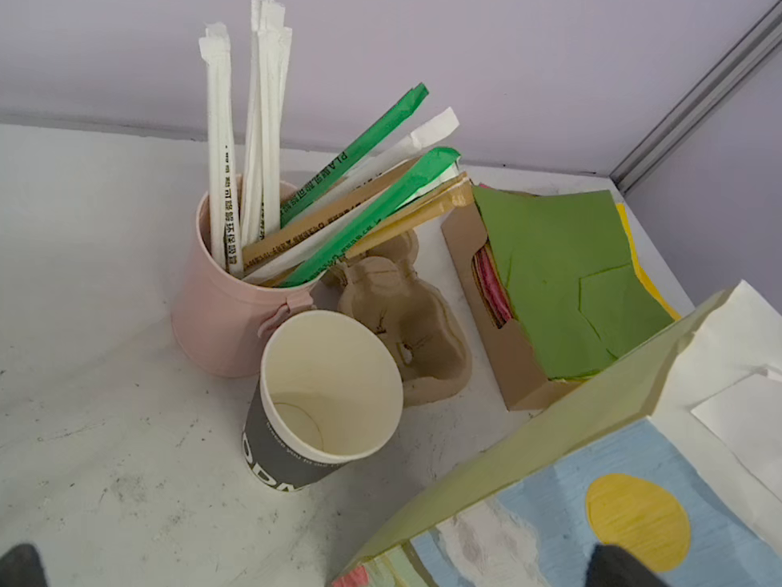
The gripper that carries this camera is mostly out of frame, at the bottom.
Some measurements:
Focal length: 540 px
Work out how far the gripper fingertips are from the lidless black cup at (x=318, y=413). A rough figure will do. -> Roughly 31 cm.
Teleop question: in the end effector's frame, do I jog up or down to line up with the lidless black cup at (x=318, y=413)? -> Down.
